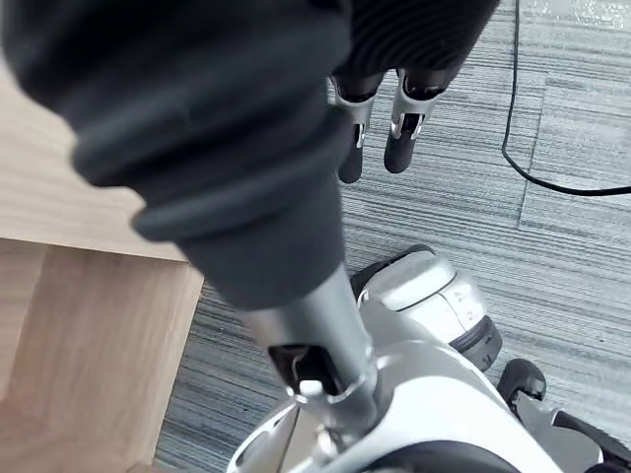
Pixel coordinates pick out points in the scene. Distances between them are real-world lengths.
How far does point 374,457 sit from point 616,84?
815 millimetres

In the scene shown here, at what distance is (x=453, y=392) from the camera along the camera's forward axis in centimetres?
10.0

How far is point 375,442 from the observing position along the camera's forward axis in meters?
0.090

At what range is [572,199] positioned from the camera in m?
0.542

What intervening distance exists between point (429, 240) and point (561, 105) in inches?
13.95

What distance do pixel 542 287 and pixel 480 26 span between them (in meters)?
0.607

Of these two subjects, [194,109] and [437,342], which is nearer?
[194,109]

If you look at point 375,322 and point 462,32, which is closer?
point 462,32

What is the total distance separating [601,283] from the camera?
0.516 m

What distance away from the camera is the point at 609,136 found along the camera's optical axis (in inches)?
21.23

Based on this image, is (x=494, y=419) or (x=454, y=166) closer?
(x=494, y=419)

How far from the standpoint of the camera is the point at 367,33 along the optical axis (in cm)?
6.9

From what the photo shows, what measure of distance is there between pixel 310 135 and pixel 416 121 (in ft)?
0.446

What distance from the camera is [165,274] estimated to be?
2.002ft

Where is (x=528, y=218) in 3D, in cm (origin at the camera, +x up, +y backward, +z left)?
(5.5, -55.3, -41.1)

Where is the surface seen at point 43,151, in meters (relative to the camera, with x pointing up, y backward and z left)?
(0.097, -0.299, 0.265)

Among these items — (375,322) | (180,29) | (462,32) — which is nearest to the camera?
(180,29)

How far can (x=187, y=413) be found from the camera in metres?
0.639

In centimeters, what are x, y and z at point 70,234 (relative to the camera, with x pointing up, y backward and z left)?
(1.6, -34.5, 27.3)

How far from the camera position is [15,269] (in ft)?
2.019

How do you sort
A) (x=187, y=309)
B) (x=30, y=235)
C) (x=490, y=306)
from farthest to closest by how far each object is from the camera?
(x=187, y=309)
(x=490, y=306)
(x=30, y=235)

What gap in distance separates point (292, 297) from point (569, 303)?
0.664 metres

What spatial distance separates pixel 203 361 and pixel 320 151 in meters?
0.693
